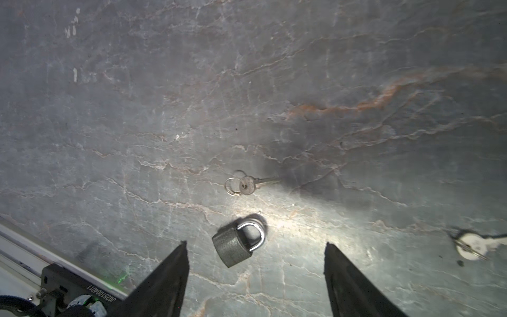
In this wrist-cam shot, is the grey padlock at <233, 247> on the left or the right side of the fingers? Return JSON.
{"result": "left"}

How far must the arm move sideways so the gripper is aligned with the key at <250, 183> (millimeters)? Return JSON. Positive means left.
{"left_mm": 3}

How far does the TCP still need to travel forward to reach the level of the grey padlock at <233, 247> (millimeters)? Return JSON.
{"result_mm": 51}

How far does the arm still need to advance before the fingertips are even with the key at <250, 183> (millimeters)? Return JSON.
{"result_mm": 80}

